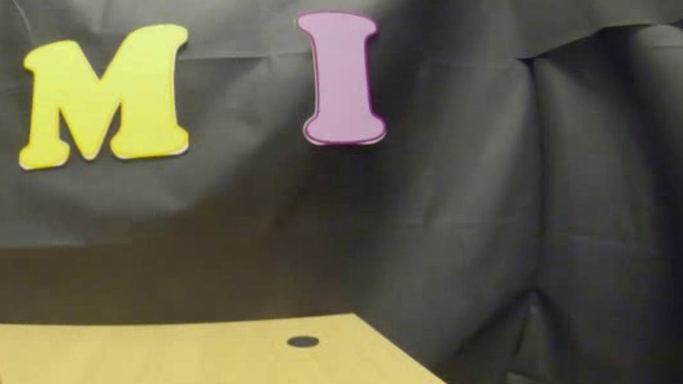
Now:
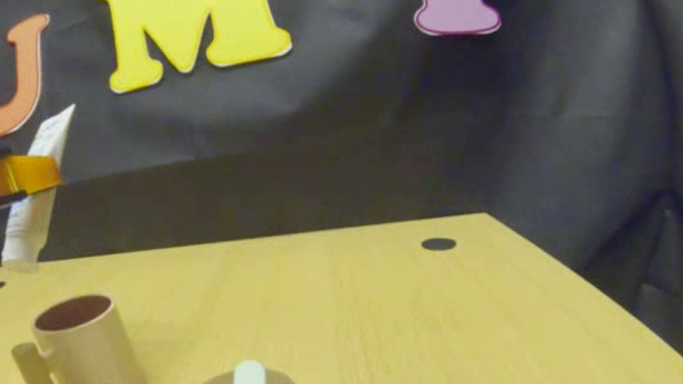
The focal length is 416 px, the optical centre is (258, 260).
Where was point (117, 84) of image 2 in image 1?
[25, 160]
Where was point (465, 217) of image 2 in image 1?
[332, 317]
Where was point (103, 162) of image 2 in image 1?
[1, 234]
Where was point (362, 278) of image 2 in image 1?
[224, 367]
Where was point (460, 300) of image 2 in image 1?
out of view
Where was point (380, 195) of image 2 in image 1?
[251, 291]
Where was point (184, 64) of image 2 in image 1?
[89, 150]
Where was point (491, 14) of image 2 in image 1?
[377, 124]
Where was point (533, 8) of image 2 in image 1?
[422, 114]
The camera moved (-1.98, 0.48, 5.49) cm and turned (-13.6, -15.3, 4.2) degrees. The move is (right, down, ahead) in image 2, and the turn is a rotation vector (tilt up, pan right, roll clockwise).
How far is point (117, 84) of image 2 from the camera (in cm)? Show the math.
Match in image 1: (25, 160)
Lens distortion: too large to triangulate
Depth by eye ≈ 71.4 cm
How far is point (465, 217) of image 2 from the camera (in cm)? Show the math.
Match in image 1: (332, 317)
Lens distortion: too large to triangulate
Depth by eye ≈ 65.9 cm
